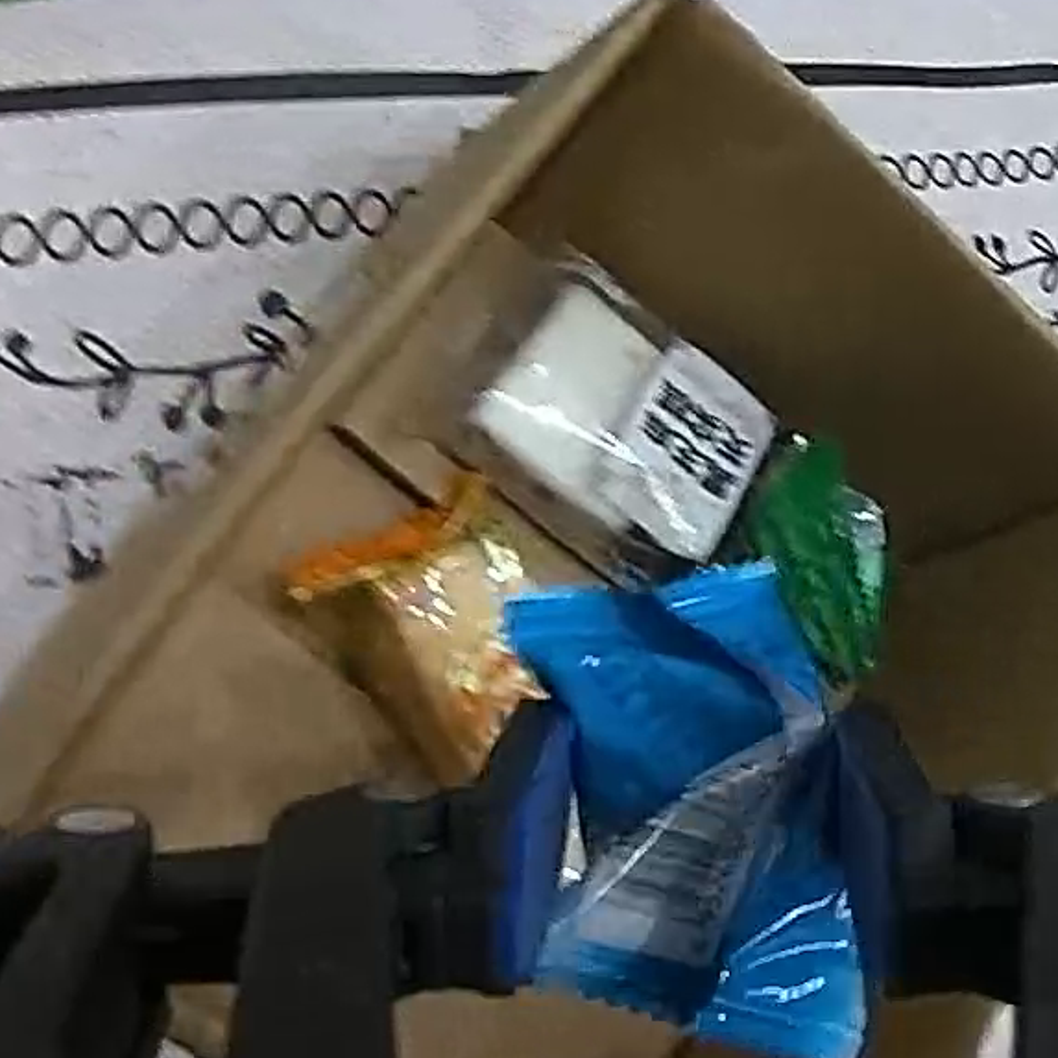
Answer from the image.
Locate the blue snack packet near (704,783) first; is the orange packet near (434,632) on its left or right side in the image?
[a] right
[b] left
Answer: [b] left
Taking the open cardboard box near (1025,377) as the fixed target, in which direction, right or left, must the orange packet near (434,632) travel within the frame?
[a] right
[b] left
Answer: [a] right
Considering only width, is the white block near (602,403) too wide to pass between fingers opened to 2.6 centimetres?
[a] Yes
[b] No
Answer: [a] Yes
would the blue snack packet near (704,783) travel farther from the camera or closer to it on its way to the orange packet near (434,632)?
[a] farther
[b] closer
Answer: [a] farther
